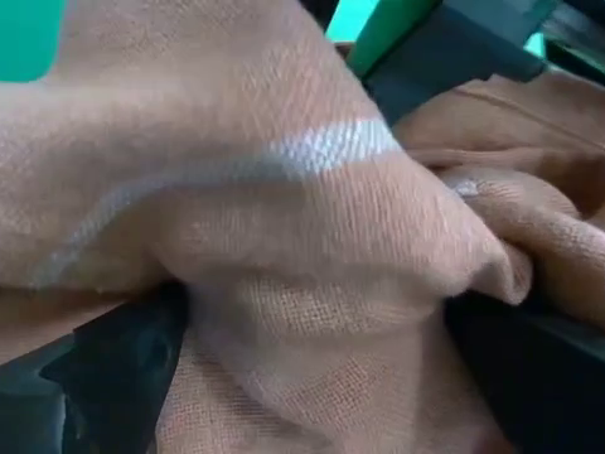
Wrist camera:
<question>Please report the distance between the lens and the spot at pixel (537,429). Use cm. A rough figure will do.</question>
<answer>8 cm</answer>
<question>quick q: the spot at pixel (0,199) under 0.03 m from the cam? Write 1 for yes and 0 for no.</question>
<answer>0</answer>
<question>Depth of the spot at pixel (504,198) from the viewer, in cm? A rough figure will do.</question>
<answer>9 cm</answer>
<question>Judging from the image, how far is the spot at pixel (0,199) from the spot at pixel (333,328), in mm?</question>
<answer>68 mm</answer>
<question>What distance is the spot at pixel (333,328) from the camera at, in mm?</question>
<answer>83 mm</answer>
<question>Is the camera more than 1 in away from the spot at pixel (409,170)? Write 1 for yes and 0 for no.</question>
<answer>1</answer>
